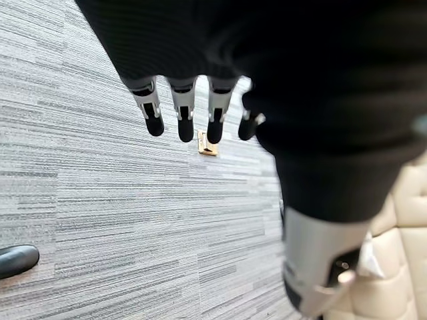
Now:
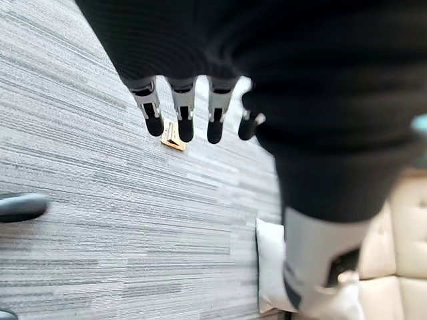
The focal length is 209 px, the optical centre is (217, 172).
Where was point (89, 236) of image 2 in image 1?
[168, 242]
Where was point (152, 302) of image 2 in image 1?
[219, 282]
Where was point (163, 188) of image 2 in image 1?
[208, 191]
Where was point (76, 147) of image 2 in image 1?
[143, 174]
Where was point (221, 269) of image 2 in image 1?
[261, 247]
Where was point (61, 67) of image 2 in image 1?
[115, 106]
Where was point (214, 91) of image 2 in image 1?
on the gripper
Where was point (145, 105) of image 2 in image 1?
on the gripper
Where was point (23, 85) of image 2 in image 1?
[92, 130]
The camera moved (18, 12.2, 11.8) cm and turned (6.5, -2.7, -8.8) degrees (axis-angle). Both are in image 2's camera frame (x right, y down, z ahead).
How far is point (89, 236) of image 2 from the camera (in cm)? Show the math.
In image 1: (168, 242)
Lens distortion: small
Corrected for the turn = (168, 242) rotated by (-6.5, 2.7, 8.8) degrees = (164, 260)
Shift in x = 164 - 89 = 75 px
Pixels from centre = 164 - 217 = -53 px
Depth = (focal length · move right - pixels from centre · move ahead) / shift = (209 · 18 - (-53) · 11.8) / 75 = (3762 - (-625.4)) / 75 = 4387.4 / 75 = 58.5 cm
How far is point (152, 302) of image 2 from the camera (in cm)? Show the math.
In image 1: (219, 282)
Lens distortion: small
Corrected for the turn = (219, 282) rotated by (-6.5, 2.7, 8.8) degrees = (209, 314)
Shift in x = 209 - 152 = 57 px
Pixels from centre = 209 - 217 = -8 px
Depth = (focal length · move right - pixels from centre · move ahead) / shift = (209 · 18 - (-8) · 11.8) / 57 = (3762 - (-94.4)) / 57 = 3856.4 / 57 = 67.7 cm
